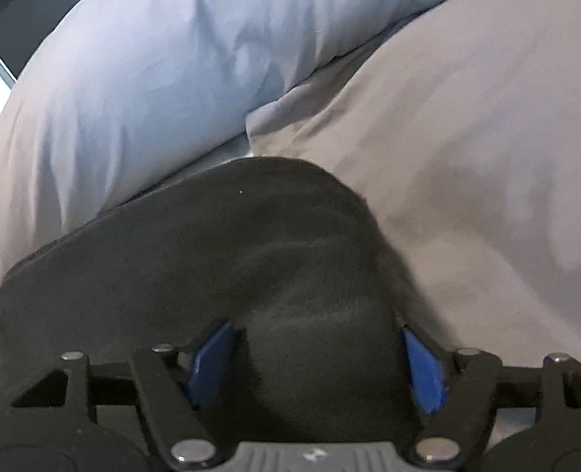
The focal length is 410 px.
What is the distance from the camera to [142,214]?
18.0 cm

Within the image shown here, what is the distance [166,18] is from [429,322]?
328mm

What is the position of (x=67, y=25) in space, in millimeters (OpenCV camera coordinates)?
(-272, -250, 399)

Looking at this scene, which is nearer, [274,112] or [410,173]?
[410,173]

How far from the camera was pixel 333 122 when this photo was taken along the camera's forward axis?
30.9 cm

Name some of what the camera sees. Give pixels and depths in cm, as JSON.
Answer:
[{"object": "pillows", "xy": [241, 13], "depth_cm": 31.6}]

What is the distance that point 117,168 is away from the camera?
38.3 cm

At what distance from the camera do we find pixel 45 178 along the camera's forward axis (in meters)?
0.380

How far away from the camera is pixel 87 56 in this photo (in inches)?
13.86

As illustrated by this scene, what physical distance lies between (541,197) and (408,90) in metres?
0.122

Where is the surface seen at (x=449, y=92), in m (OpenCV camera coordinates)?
(0.088, -0.081, 0.210)

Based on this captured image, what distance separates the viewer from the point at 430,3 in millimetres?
306

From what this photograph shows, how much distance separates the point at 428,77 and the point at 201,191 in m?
0.151

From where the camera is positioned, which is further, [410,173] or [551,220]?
[410,173]

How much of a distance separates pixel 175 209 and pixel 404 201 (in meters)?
0.122

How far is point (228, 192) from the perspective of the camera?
175 mm

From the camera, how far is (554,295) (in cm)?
14.3

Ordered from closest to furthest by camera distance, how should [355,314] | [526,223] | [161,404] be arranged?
[161,404]
[355,314]
[526,223]
